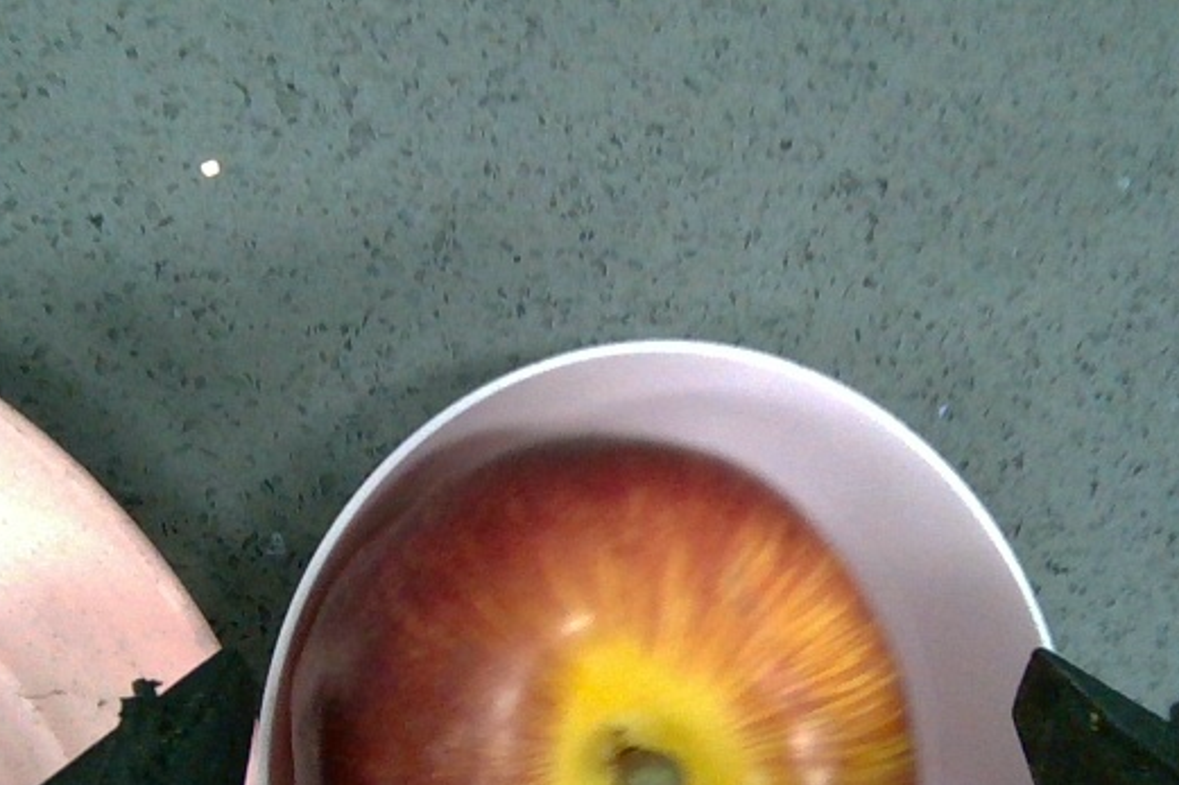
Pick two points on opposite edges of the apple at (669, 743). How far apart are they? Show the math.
Physical size ≈ 6.8 cm
Endpoints: (295, 743), (910, 743)
Apparent size = 910 - 295 = 615 px
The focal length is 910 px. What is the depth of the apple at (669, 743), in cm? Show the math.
Distance = focal length × physical size / apparent size = 910 × 6.8 / 615 = 10.1 cm
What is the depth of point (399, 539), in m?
0.10
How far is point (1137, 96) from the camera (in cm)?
22.8
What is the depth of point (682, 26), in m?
0.20
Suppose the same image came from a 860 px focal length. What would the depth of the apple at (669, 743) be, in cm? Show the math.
Distance = focal length × physical size / apparent size = 860 × 6.8 / 615 = 9.5 cm
